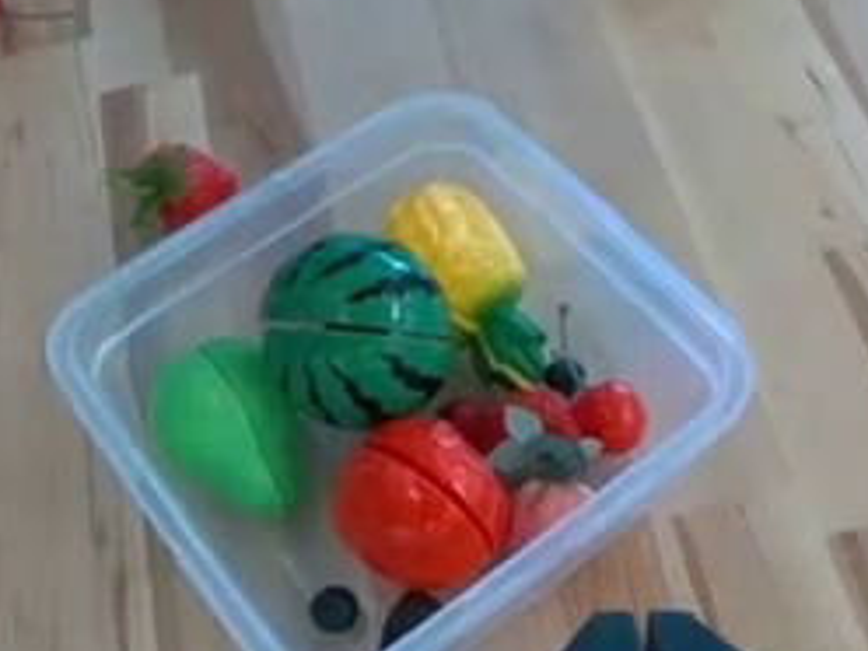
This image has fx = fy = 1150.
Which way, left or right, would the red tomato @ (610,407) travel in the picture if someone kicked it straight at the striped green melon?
left
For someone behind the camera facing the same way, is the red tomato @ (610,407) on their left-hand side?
no
